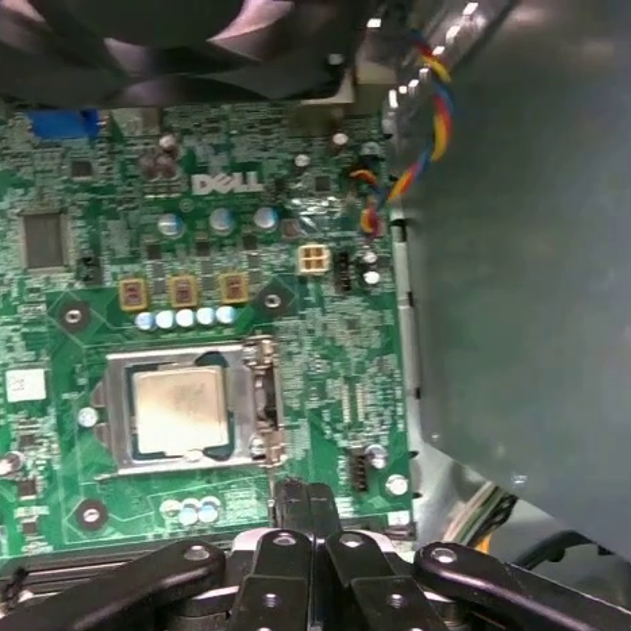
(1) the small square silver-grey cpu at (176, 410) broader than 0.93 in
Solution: Yep.
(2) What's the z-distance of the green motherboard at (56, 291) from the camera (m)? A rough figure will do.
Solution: 0.20 m.
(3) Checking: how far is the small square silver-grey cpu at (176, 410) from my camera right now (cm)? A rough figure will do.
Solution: 20 cm.
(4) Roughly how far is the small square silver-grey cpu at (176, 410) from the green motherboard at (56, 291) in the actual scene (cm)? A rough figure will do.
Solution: 6 cm.
